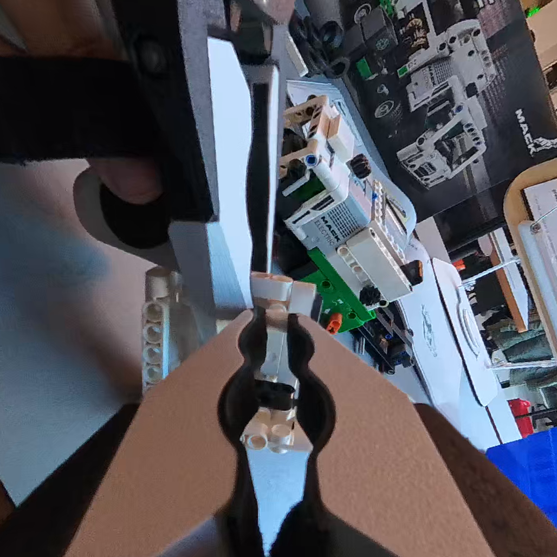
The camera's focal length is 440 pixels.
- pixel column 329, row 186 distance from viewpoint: 24 centimetres.
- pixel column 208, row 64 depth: 11 centimetres.
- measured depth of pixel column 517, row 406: 377 centimetres.
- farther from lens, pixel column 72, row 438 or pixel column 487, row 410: Pixel column 487, row 410.
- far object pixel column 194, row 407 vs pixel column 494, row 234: Pixel column 494, row 234.
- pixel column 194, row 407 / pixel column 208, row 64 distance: 8 centimetres.
